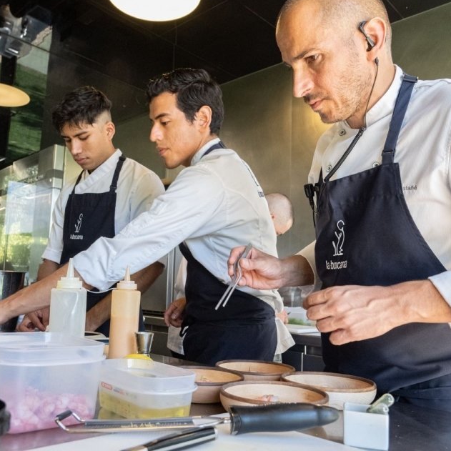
In this picture, how far from the camera is the beige ceramic bowl @ [269, 394], in centimeters? Leave out the unit.

88.9

So how far is the metal tweezers @ [136, 424] from the plastic storage container @ [37, 374], in centimeters? Leave out the unit.

13.3

What depth would a depth sensor at the camera report for the metal tweezers @ [136, 424], in centimeters? Leave out the unit.

72.8

Tell me the distance between the surface at [353, 254] and the surface at [52, 375]. In centimeters, please. Leave out the unit.

54.8

Distance of the plastic storage container @ [37, 374] from the lens, in centimeters? Leave out the unit.

75.9

distance the beige ceramic bowl @ [269, 394] and the stacked ceramic bowl @ [335, 387]
In centimeters, please. Leave out the unit.

11.9

